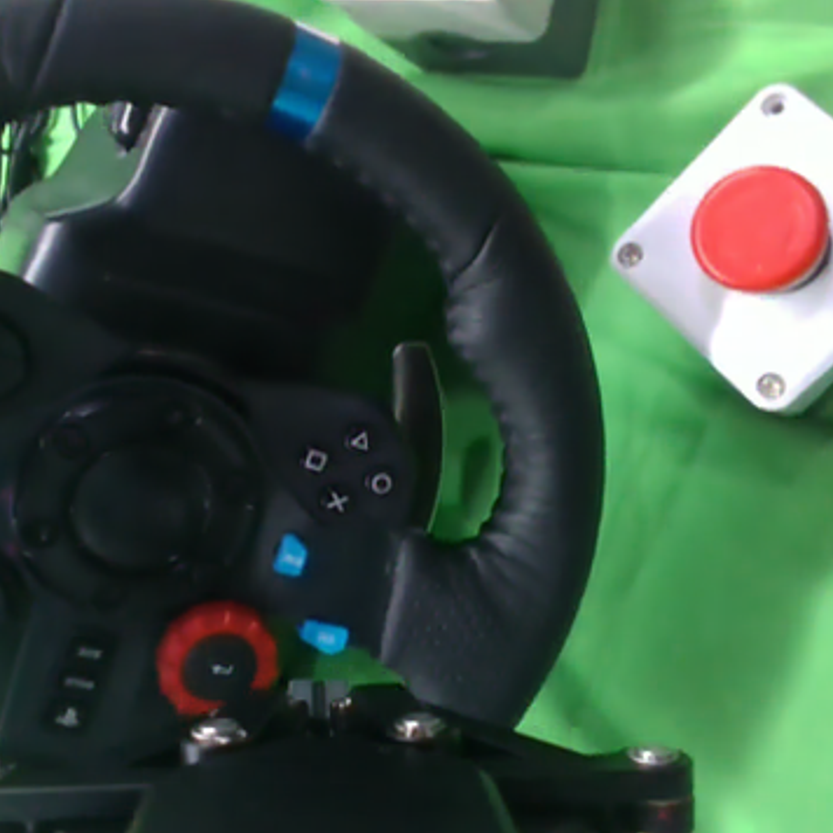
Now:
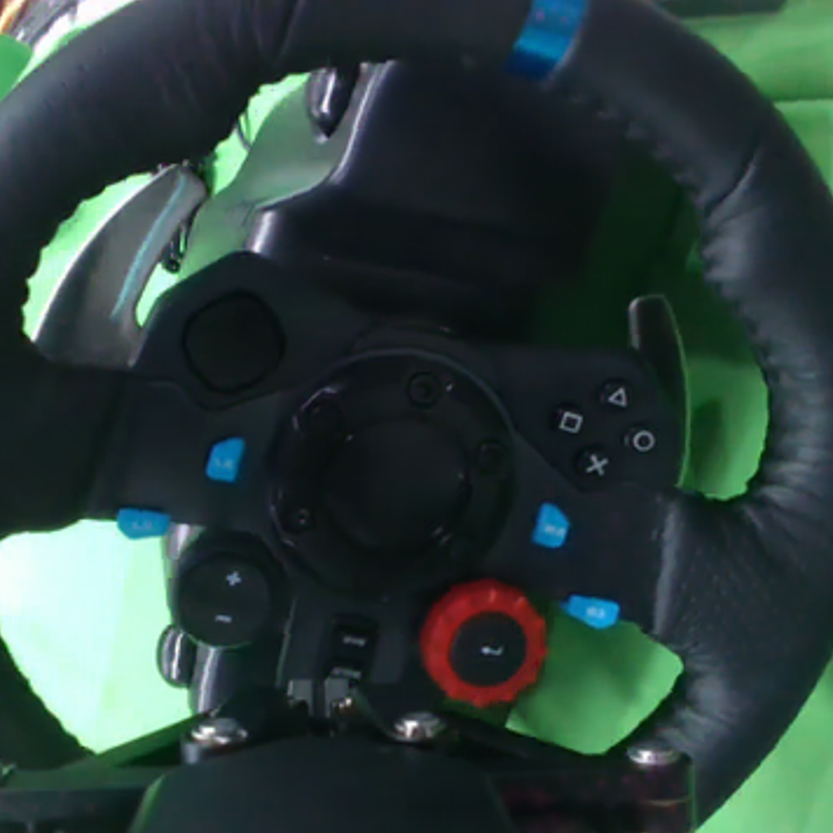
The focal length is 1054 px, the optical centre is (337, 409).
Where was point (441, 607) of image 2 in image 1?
[176, 626]
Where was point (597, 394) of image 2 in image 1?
[342, 436]
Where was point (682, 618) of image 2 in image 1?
[405, 649]
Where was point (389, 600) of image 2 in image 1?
[127, 616]
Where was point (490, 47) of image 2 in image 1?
[247, 104]
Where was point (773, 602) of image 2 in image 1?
[486, 641]
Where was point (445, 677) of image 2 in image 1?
[176, 692]
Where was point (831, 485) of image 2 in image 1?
[547, 538]
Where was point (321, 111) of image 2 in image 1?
[120, 127]
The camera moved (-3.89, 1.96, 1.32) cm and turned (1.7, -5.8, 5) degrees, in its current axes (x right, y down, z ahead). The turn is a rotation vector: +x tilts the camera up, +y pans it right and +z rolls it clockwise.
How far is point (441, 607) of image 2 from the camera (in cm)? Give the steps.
In image 1: (176, 626)
Lens distortion: small
Corrected for the turn = (176, 626) rotated by (-1.7, 5.8, -5) degrees = (304, 665)
Disparity in x = 304 - 441 = -137 px
Pixels from centre = 304 - 337 = -33 px
Depth = (focal length * move right - pixels from centre * move ahead) / disparity = (1054 * (-3.89) - (-33) * 1.32) / (-137) = (-4100.06 - (-43.56)) / (-137) = -4056.5 / (-137) = 29.6 cm
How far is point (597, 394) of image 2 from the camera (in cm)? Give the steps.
In image 1: (342, 436)
Lens distortion: small
Corrected for the turn = (342, 436) rotated by (-1.7, 5.8, -5) degrees = (453, 462)
Disparity in x = 453 - 597 = -144 px
Pixels from centre = 453 - 337 = 116 px
Depth = (focal length * move right - pixels from centre * move ahead) / disparity = (1054 * (-3.89) - 116 * 1.32) / (-144) = (-4100.06 - 153.12) / (-144) = -4253.18 / (-144) = 29.5 cm
